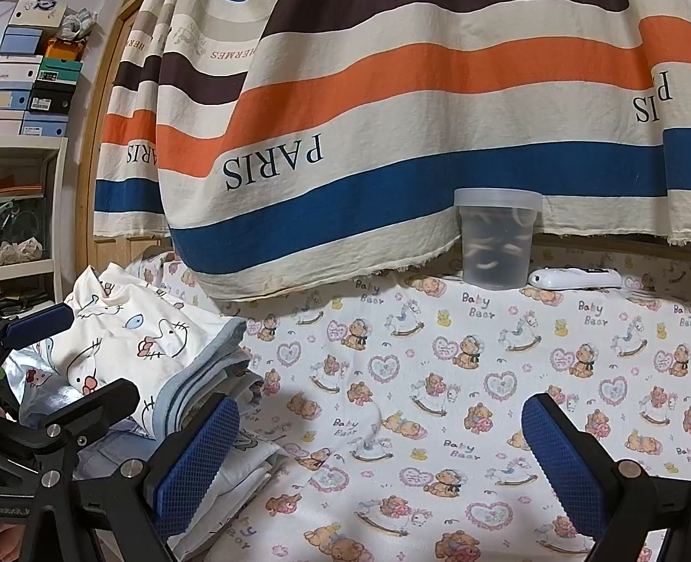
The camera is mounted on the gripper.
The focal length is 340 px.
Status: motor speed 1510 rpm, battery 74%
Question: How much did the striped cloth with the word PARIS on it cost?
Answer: Can't tell from the photo.

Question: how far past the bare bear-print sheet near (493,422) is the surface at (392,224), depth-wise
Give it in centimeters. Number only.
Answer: 5.8

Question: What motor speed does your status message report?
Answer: The status message reports a motor speed of 1510 rpm.

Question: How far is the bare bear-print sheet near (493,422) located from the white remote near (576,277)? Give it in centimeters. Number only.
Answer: 19.1

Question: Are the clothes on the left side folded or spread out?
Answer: They are folded and stacked in a pile.

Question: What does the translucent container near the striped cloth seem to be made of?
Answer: It seems to be made of plastic.

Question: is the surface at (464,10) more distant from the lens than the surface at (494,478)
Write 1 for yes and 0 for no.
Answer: 1

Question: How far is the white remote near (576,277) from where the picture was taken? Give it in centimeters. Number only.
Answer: 32.7

